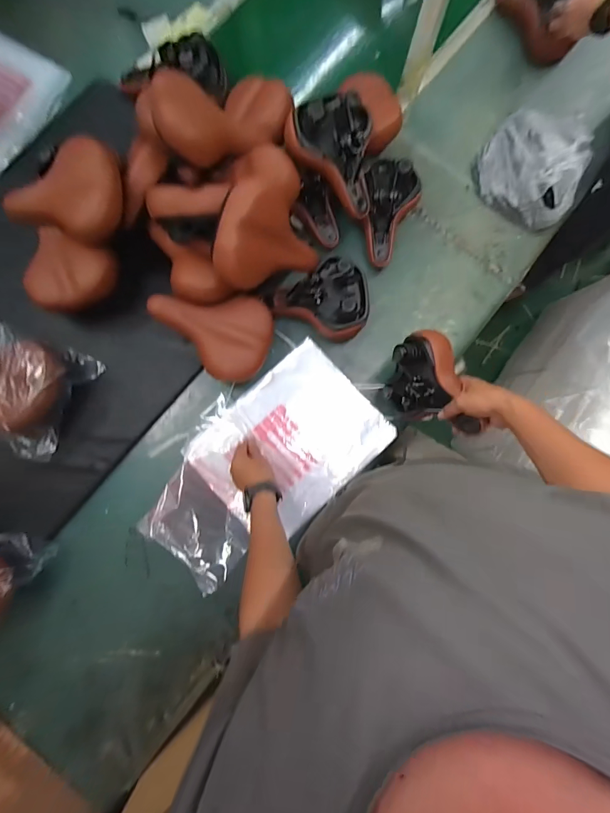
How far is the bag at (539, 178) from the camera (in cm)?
89.3
